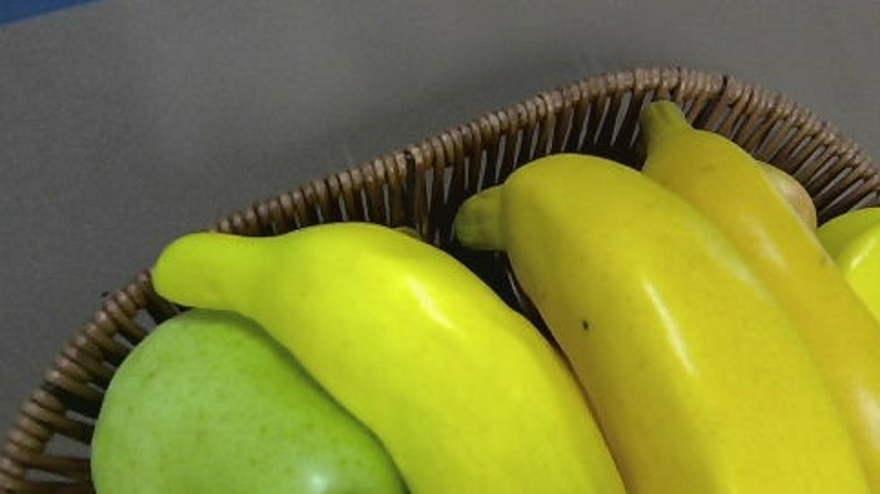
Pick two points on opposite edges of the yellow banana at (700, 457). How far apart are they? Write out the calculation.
True size ≈ 4.0 cm
Endpoints: (630, 491), (829, 398)
Apparent size = sqrt((829 - 630)^2 + (491 - 398)^2) = 220 px
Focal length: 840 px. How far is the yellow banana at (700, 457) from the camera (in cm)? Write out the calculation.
Distance from the camera = focal length * true size / apparent size = 840 * 4.0 / 220 = 15.3 cm
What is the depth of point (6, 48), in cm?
22.7
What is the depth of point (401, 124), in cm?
26.3
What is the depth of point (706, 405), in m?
0.146
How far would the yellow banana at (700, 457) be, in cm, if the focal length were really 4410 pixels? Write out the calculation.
Distance from the camera = focal length * true size / apparent size = 4410 * 4.0 / 220 = 80.2 cm
